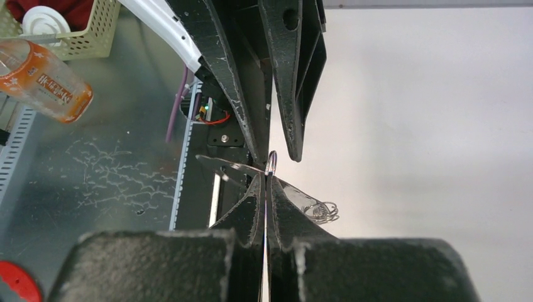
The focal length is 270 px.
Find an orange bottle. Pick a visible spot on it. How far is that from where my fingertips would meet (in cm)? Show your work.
Where the fingertips would meet: at (265, 181), depth ≈ 14.9 cm
Orange bottle: at (39, 81), depth ≈ 45.1 cm
Forward = object depth − fingertip depth = 45.1 − 14.9 = 30.2 cm
Right of the fingertips ≈ -38.3 cm
Down from the fingertips ≈ -13.4 cm
Straight-line distance = √(forward² + right² + down²) = √(30.2² + (-38.3)² + (-13.4)²) = 50.6 cm
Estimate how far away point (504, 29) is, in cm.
57.4
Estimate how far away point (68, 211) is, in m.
0.49
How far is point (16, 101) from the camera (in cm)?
58.4
